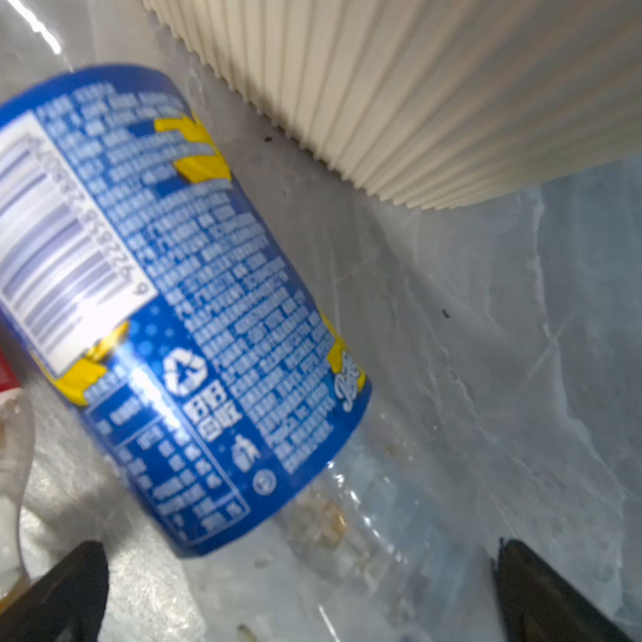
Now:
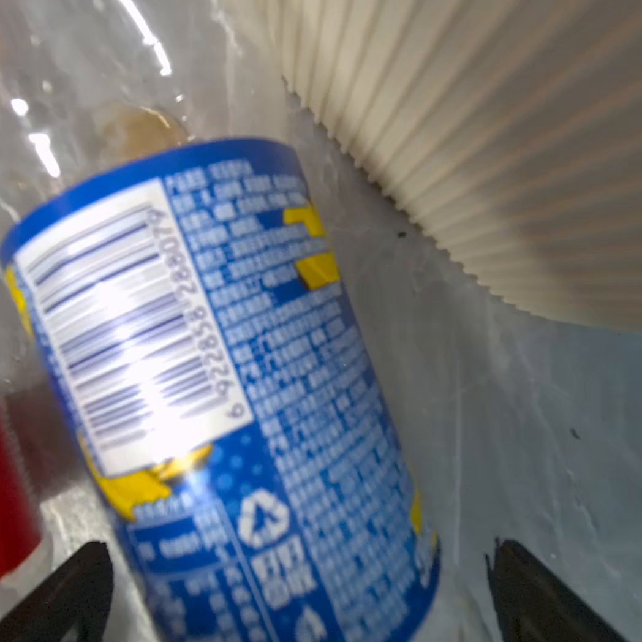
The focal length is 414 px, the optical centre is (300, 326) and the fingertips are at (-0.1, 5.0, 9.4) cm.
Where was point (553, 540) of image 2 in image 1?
[434, 412]
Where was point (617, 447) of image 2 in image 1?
[486, 324]
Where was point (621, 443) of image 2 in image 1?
[490, 320]
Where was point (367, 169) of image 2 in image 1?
[229, 79]
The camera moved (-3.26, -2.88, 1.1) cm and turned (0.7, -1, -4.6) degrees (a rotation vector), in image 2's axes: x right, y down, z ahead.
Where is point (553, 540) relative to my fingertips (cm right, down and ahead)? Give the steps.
Match in image 1: (434, 412)
Lens distortion: small
Without the rotation = (434, 412) rotated by (-0.7, 1, 4.6) degrees = (435, 429)
Shift in x = 435 - 553 = -118 px
Pixels from centre = 435 - 300 = 135 px
Depth = (focal length * move right - pixels from centre * move ahead) / shift = (414 * (-3.26) - 135 * 1.1) / (-118) = (-1349.64 - 148.5) / (-118) = -1498.14 / (-118) = 12.7 cm
Right of the camera ~ 7.8 cm
Down from the camera ~ 6.1 cm
Offset = (right, down, depth) - fingertips = (7.8, 6.1, 12.7) - (-0.1, 5.0, 9.4) = (7.9, 1.1, 3.3) cm
Between the fingers? no
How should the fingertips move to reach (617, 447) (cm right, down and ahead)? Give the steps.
Match in image 1: (486, 324)
Lens distortion: small
Without the rotation = (486, 324) rotated by (-0.7, 1, 4.6) degrees = (494, 344)
Shift in x = 494 - 617 = -123 px
Pixels from centre = 494 - 300 = 194 px
Depth = (focal length * move right - pixels from centre * move ahead) / shift = (414 * (-3.26) - 194 * 1.1) / (-123) = (-1349.64 - 213.4) / (-123) = -1563.04 / (-123) = 12.7 cm
Right of the camera ~ 9.8 cm
Down from the camera ~ 3.5 cm
Offset = (right, down, depth) - fingertips = (9.8, 3.5, 12.7) - (-0.1, 5.0, 9.4) = (9.9, -1.5, 3.3) cm
Between the fingers? no
